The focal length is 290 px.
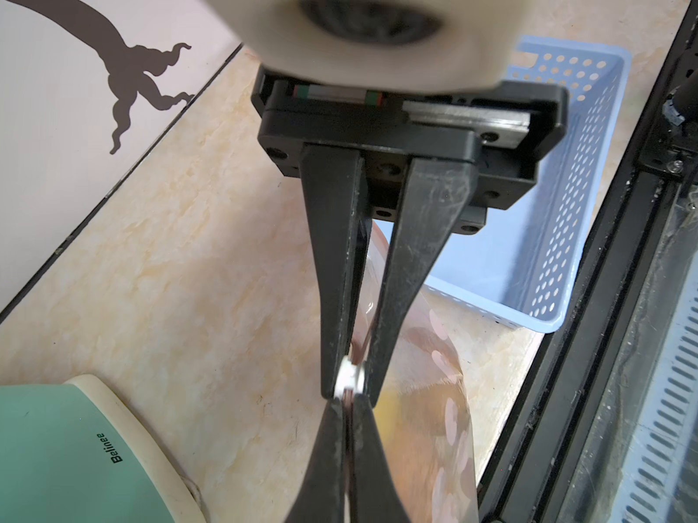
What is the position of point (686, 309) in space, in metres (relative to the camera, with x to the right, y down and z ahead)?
(0.351, 0.047, 0.314)

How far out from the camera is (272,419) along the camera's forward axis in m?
0.357

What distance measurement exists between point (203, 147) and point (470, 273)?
49.6 cm

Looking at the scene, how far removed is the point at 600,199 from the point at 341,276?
423 millimetres

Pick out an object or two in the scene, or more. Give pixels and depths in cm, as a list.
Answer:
- small white zip slider (346, 383): 10.1 cm

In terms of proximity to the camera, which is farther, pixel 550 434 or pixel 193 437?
pixel 193 437

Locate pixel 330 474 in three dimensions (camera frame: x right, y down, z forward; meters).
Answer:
(-0.004, 0.044, 0.067)

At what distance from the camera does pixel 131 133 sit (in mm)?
553

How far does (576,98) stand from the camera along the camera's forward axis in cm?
39.3

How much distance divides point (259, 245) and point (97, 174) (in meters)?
0.379

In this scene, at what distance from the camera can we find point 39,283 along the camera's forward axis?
0.495 metres

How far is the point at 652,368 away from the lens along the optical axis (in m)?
0.304

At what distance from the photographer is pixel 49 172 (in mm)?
482

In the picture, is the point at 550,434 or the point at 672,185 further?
the point at 672,185

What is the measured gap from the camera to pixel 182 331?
16.38 inches

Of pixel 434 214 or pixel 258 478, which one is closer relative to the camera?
pixel 434 214

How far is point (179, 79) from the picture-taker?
22.96 inches

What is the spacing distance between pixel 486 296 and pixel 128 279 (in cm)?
53.1
